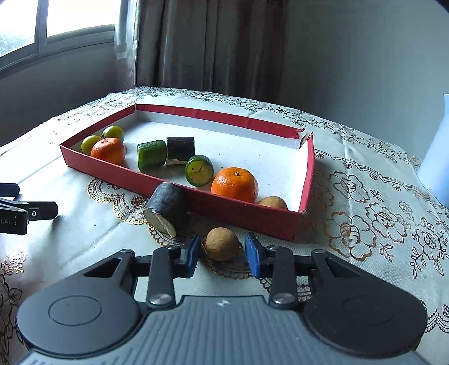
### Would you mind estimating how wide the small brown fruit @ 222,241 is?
0.025 meters

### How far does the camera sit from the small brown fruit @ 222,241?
0.147 meters

